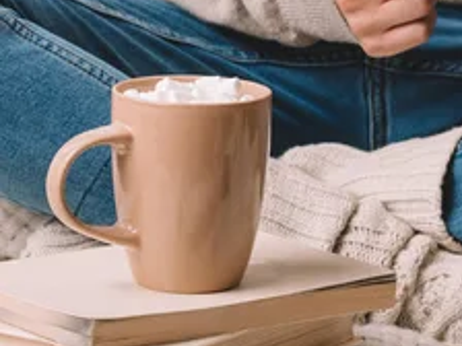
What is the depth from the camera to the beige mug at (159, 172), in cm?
192.8
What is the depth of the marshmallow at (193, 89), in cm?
194.7
